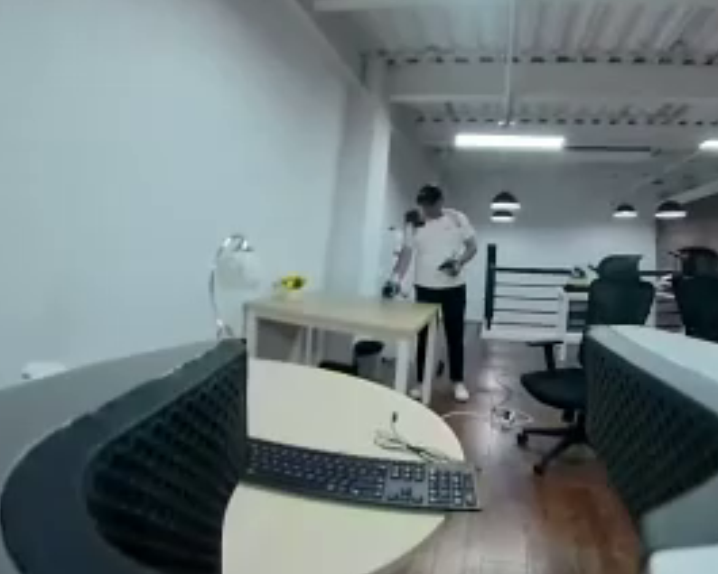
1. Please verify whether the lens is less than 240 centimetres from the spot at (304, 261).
no
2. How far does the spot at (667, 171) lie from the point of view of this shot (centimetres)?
Roughly 469.4 centimetres from the viewpoint.
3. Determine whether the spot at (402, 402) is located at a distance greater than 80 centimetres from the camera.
yes
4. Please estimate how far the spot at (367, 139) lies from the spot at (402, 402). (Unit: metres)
It's about 2.920 metres.
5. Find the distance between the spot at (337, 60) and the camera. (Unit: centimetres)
It's about 288.0 centimetres away.
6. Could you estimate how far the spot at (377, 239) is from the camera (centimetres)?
The camera is 393.6 centimetres from the spot at (377, 239).
